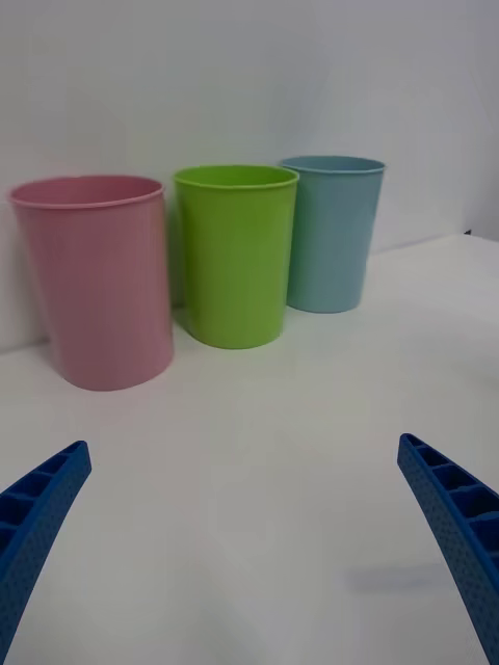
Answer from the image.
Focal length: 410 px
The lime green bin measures 141 mm across.
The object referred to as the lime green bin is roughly 263 mm long.
